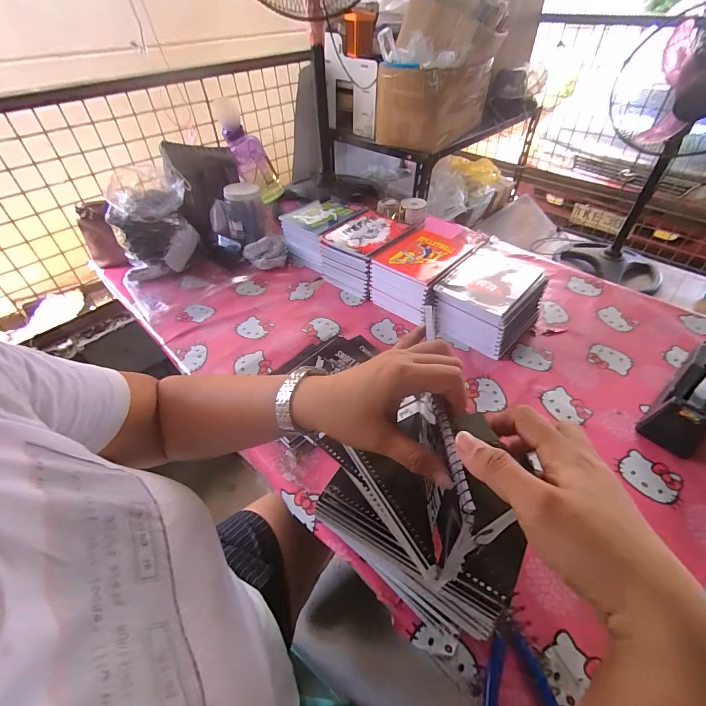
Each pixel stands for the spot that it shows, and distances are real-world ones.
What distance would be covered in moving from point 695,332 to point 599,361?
26.2cm

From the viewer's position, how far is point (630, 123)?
4.761ft

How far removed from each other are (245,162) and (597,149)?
194.3 centimetres

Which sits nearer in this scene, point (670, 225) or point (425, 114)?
point (425, 114)

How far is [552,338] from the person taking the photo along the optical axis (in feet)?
2.561

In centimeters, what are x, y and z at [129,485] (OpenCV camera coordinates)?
(-16.9, 10.0, 27.5)

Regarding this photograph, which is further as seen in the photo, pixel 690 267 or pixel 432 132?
pixel 690 267

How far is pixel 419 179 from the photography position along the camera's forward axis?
1.213m

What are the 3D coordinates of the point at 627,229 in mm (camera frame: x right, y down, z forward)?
(1174, -528, 1556)

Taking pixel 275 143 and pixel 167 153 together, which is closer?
pixel 167 153

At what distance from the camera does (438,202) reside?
4.455ft

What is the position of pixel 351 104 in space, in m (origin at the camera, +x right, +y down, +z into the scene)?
(-0.006, -0.861, 1.260)

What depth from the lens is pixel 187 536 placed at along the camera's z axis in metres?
0.283

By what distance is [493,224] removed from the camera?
1.717 m

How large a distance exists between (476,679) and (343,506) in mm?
250

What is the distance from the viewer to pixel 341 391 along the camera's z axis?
0.909ft

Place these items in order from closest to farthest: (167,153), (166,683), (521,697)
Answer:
(166,683) → (521,697) → (167,153)

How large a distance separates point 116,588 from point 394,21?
167.1 cm

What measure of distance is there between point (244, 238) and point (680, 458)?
1073mm

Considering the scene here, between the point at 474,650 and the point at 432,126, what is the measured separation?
122.7 cm

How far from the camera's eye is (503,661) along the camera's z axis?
0.420m

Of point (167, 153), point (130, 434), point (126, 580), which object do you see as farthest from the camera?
point (167, 153)

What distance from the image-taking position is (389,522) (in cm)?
36.5
